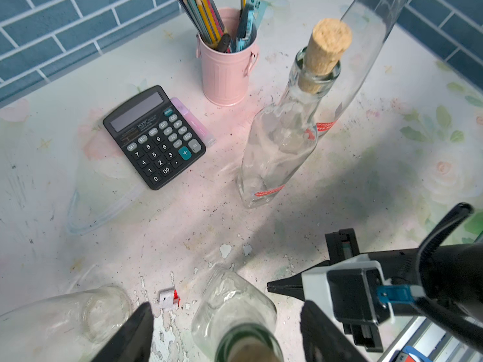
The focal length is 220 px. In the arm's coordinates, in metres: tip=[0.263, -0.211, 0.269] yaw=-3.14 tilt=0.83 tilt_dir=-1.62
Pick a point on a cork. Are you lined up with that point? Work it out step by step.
Cork: pixel (332, 37)
Spot straight below the gripper: (217, 278)
Error right in the image ≈ 0.057 m
Error up in the image ≈ 0.125 m
Image right, in the arm's axes = (cos(yaw), sin(yaw)) = (cos(-3.14), sin(-3.14)) = (-1.000, -0.002)
Image up, in the arm's axes = (-sin(yaw), cos(yaw)) = (0.002, -1.000)
Move = error right × image right + error up × image up = 0.057 × (-1.000, -0.002) + 0.125 × (0.002, -1.000) = (-0.057, -0.125) m
New position = tip + move = (0.263, -0.211) + (-0.057, -0.125) = (0.206, -0.336) m
Length of the move = √((-0.057)² + (-0.125)²) = 0.137 m
Lined up (within 0.02 m)? 0.137 ≥ 0.02, so no
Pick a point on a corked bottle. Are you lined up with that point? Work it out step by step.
Corked bottle: pixel (282, 134)
Spot straight below the gripper: (217, 278)
Error right in the image ≈ 0.052 m
Error up in the image ≈ 0.115 m
Image right, in the arm's axes = (cos(yaw), sin(yaw)) = (cos(-3.14), sin(-3.14)) = (-1.000, -0.002)
Image up, in the arm's axes = (-sin(yaw), cos(yaw)) = (0.002, -1.000)
Move = error right × image right + error up × image up = 0.052 × (-1.000, -0.002) + 0.115 × (0.002, -1.000) = (-0.052, -0.115) m
New position = tip + move = (0.263, -0.211) + (-0.052, -0.115) = (0.211, -0.326) m
Length of the move = √((-0.052)² + (-0.115)²) = 0.126 m
Lined up (within 0.02 m)? 0.126 ≥ 0.02, so no
